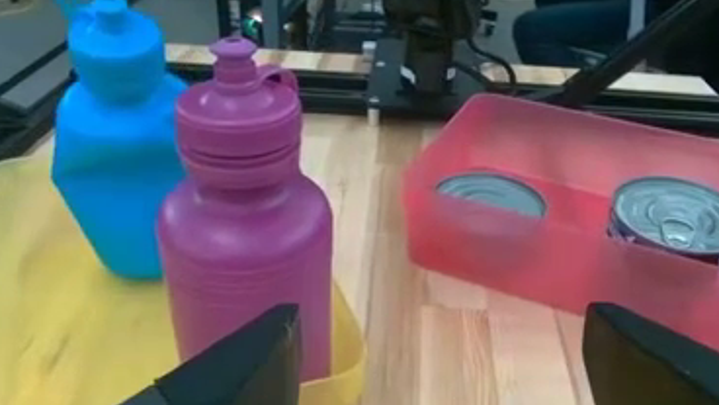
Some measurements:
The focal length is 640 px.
What is the forward (approach-axis) distance from the jaw tips to the small tin can at (673, 216)? Measure in m.
0.287 m from the fingertips.
How far does the blue bottle at (116, 159) sit to either side of the jaws? Measure in m.
Looks like 0.167 m to the left.
How much farther forward along the gripper's pointing direction is the blue bottle at (116, 159) than the fingertips? Measure in m.
That'd be 0.245 m.
Determine the axial distance between the fingertips and the purple bottle at (247, 212). Measure in m.
About 0.131 m, forward only.
